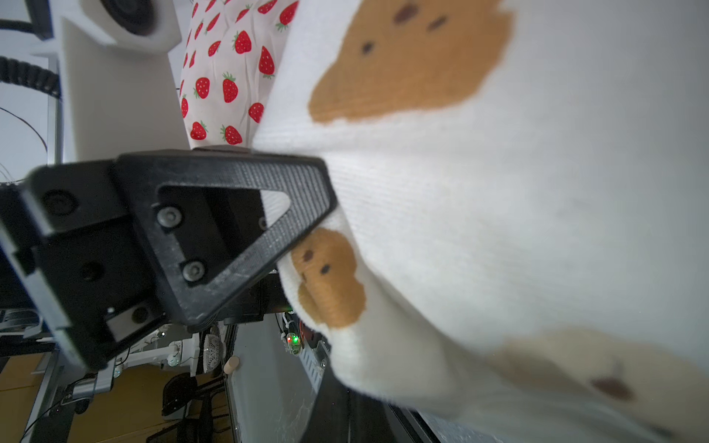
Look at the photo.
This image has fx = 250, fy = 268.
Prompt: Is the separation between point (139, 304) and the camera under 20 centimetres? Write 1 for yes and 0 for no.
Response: 1

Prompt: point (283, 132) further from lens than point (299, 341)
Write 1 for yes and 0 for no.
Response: 0

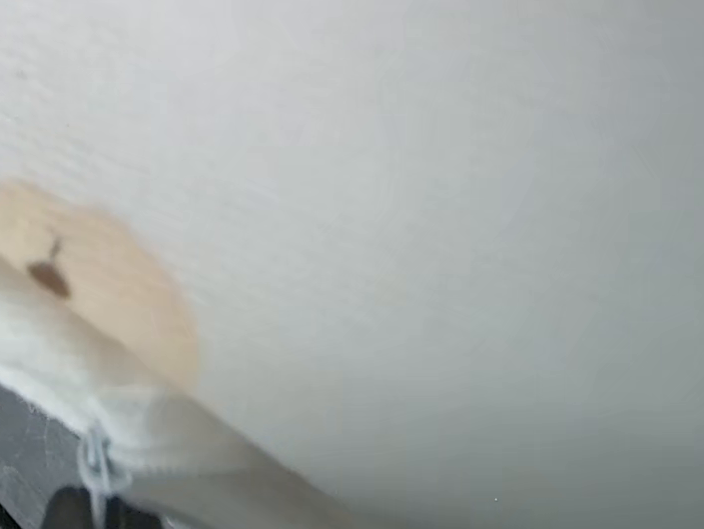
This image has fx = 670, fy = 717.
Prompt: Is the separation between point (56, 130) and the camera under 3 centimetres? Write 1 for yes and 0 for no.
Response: 0

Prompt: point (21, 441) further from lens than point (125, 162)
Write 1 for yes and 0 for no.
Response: 1

